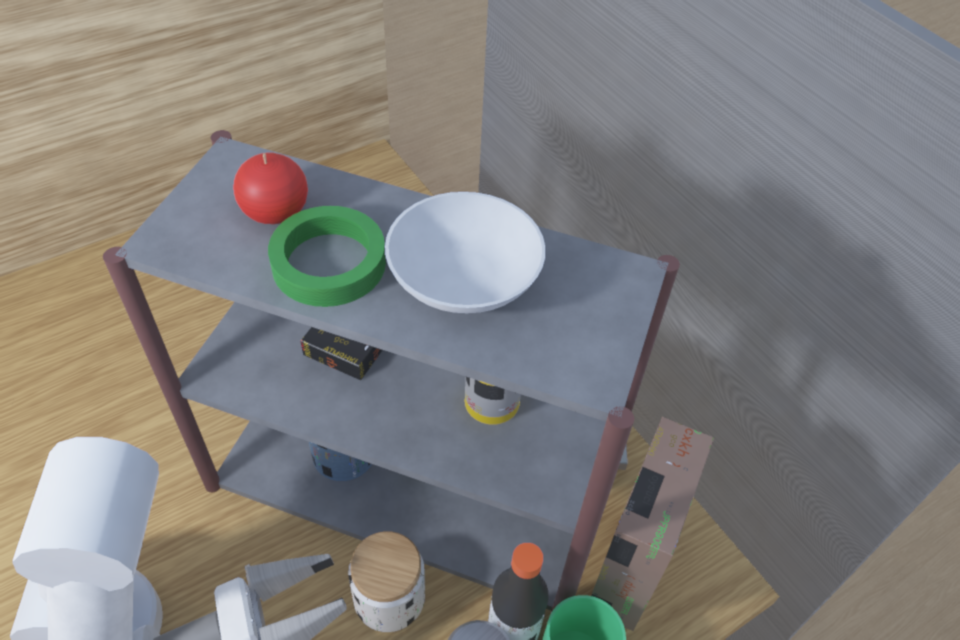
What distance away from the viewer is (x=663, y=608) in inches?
40.87

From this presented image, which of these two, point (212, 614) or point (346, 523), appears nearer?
point (212, 614)

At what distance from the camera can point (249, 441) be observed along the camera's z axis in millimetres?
1148

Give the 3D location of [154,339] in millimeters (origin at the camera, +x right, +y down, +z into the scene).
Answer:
(-332, 20, 862)

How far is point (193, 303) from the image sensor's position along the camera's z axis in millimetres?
1313

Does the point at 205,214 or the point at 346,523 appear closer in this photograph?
the point at 205,214

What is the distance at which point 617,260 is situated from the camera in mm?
797

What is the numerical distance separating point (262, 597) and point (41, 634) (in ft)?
0.716

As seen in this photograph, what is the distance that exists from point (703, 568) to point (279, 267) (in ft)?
2.204

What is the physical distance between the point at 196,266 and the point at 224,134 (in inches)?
7.43

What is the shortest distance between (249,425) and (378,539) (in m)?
0.299

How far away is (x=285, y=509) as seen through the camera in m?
1.091

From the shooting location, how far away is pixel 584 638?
1007mm

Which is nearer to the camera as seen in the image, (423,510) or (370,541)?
(370,541)

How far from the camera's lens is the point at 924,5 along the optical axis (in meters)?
3.332

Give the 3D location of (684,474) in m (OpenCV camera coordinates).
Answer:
(0.219, 0.166, 0.907)

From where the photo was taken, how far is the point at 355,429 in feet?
3.011
